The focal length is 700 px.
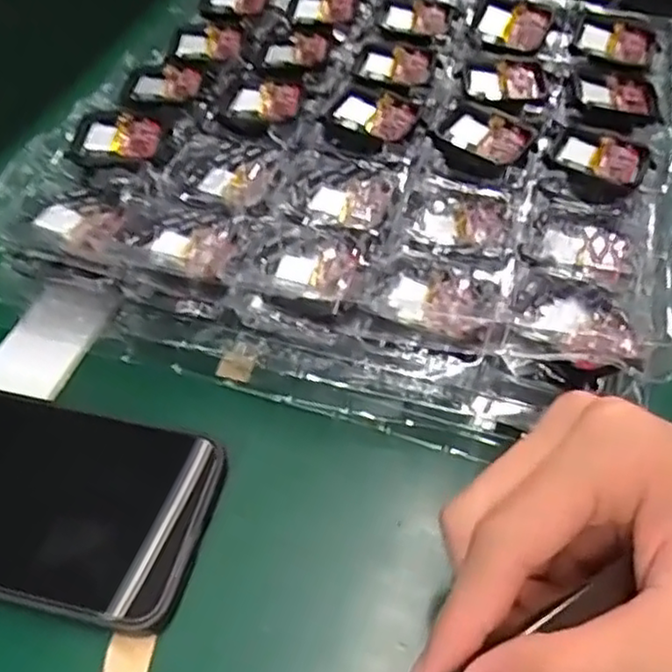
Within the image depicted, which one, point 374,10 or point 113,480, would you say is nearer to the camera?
point 113,480

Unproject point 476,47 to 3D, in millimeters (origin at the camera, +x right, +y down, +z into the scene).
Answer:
(78, -160, 387)

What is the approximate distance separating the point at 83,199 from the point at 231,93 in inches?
4.04

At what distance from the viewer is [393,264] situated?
0.955ft

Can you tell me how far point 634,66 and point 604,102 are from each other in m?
0.033

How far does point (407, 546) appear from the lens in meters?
0.268

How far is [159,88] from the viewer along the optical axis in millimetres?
376

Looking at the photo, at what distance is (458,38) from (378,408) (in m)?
0.231

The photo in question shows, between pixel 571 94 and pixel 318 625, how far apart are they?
10.96 inches

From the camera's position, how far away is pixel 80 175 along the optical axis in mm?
336

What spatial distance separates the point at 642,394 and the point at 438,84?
0.199 m

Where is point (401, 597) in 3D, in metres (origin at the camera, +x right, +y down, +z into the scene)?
(0.024, 0.094, 0.255)

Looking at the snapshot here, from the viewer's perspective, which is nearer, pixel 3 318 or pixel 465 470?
pixel 465 470

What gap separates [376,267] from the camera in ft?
0.943

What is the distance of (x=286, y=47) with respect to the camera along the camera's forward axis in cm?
39.5

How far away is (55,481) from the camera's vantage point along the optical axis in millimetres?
275

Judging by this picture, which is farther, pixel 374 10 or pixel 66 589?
pixel 374 10

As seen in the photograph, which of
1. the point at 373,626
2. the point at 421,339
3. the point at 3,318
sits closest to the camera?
the point at 373,626

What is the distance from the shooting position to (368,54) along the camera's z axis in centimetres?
38.6

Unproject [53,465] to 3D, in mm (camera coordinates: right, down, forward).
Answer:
(-111, 51, 279)

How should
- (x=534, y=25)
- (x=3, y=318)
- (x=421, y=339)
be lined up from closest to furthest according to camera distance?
(x=421, y=339) → (x=3, y=318) → (x=534, y=25)

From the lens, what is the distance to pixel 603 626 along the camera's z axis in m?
0.187

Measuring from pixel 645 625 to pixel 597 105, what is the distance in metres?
0.257
